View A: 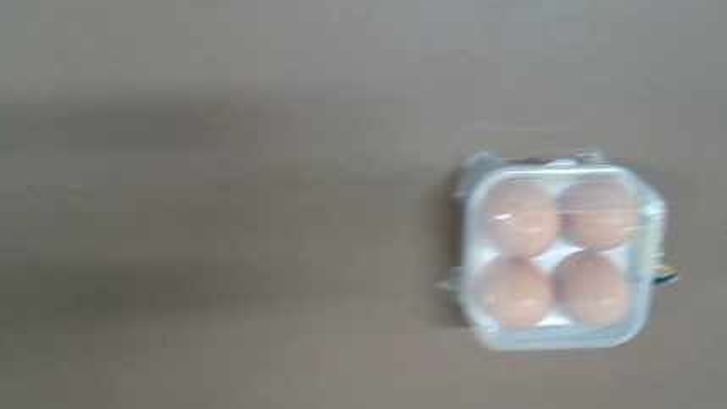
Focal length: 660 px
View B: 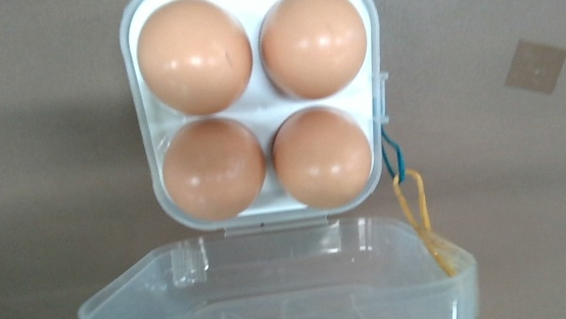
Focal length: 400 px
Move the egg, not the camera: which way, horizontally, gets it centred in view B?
right
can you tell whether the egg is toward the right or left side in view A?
right
